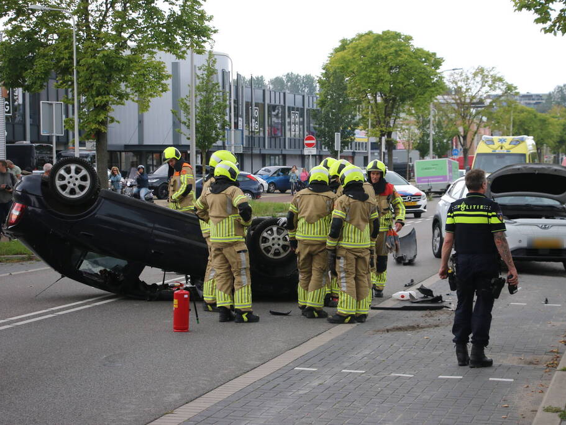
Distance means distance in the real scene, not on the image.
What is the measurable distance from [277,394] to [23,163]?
108 ft

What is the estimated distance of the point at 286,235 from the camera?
9985mm

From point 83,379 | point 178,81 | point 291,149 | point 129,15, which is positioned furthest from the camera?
point 291,149

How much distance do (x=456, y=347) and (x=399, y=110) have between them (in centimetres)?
4104

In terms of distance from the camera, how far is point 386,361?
7071mm

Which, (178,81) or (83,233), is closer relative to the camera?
(83,233)

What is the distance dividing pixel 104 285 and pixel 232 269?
2.32 m

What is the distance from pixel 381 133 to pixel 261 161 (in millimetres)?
26523

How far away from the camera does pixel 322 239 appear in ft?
29.8

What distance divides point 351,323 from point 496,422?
3798 millimetres

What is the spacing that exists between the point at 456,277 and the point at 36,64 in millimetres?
22504

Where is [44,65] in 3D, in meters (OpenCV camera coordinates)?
(-7.96, -4.92, 26.38)

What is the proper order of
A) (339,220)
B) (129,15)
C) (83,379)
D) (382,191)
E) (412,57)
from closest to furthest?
(83,379)
(339,220)
(382,191)
(129,15)
(412,57)

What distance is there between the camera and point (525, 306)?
10024 mm

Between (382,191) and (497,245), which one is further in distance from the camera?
(382,191)

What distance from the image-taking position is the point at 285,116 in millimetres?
76003

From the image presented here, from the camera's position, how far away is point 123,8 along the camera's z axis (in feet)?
88.5

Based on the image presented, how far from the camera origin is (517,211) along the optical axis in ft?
43.5

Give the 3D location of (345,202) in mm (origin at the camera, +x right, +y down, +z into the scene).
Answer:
(705, -112, 8836)

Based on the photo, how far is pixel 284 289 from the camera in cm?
1023

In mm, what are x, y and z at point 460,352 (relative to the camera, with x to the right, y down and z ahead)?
(1550, 1220, 6848)

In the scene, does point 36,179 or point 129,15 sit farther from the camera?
point 129,15

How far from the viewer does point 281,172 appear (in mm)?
48974
